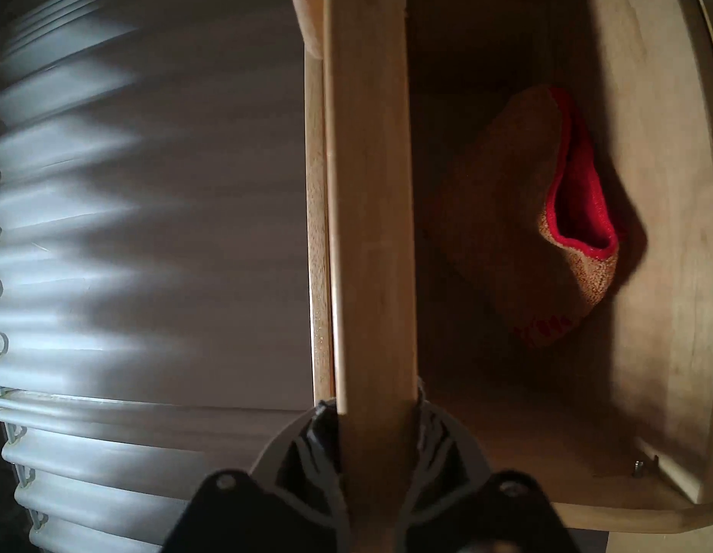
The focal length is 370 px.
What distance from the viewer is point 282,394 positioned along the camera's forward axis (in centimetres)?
113.2

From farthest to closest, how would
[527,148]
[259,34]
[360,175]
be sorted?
[259,34] → [527,148] → [360,175]

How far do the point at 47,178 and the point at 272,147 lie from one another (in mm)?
928

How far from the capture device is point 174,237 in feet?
3.98

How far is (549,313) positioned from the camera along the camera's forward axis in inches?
11.74

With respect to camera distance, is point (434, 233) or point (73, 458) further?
point (73, 458)

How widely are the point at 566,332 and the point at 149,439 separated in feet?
4.44

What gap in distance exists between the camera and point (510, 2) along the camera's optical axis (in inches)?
12.94

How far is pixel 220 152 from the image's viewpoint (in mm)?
1163

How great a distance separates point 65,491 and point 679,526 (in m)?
1.94

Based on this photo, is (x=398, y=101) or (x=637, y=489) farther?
(x=637, y=489)

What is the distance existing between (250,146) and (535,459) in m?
1.15

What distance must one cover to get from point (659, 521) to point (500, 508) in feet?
0.48

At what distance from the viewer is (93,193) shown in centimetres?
125.8

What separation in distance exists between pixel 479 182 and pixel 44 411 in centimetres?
170.0

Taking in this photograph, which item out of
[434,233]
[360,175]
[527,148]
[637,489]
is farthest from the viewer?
[434,233]

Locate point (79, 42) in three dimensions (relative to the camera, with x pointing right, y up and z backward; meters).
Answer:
(-1.097, 0.931, -1.282)

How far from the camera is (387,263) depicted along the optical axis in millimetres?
110

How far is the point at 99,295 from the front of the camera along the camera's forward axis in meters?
1.26

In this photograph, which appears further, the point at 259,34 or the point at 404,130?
the point at 259,34

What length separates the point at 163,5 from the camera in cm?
117.1

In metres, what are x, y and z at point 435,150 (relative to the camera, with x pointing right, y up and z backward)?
(0.108, 0.176, -0.513)

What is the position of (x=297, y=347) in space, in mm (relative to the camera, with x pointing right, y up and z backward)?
(-182, -215, -1130)
